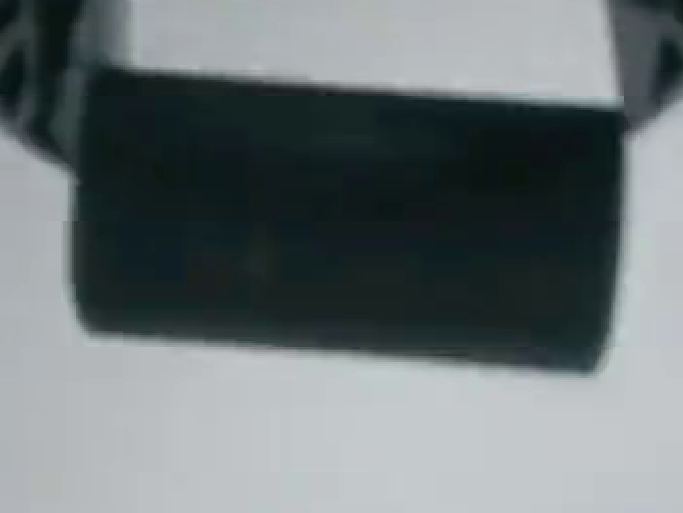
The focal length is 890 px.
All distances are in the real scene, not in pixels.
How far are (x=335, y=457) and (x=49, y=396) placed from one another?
3.23 inches

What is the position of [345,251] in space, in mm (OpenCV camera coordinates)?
(0, -1, 100)

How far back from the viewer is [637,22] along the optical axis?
0.099 meters

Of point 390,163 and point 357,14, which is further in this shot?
point 357,14

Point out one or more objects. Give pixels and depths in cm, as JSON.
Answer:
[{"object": "black sleeve", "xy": [335, 228], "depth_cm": 9.9}]

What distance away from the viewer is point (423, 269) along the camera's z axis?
3.90 inches

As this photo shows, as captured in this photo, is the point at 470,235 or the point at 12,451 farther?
the point at 12,451

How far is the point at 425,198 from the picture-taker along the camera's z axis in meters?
0.099

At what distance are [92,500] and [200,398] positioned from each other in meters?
0.053

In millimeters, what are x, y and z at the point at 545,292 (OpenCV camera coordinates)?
(23, 4, 99)

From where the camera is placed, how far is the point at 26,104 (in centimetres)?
10.5

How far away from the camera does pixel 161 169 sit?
0.102 m

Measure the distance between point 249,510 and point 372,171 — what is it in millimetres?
189

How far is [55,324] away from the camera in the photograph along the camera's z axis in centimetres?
23.9

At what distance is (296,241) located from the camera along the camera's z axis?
3.94 inches

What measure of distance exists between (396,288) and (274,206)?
17mm

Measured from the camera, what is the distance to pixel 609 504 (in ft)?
0.833
